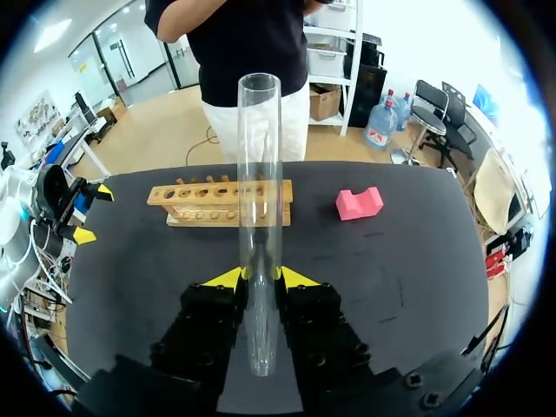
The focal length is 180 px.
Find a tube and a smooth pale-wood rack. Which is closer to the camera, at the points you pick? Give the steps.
Tube: at (259, 91), depth: about 9.2 cm
Smooth pale-wood rack: at (209, 201), depth: about 25.9 cm
Depths: 9.2 < 25.9
Closer: tube
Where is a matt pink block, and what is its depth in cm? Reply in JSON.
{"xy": [366, 204], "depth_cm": 30.4}
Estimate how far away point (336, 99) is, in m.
1.353
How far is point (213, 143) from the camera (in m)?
1.674
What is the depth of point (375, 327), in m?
0.207
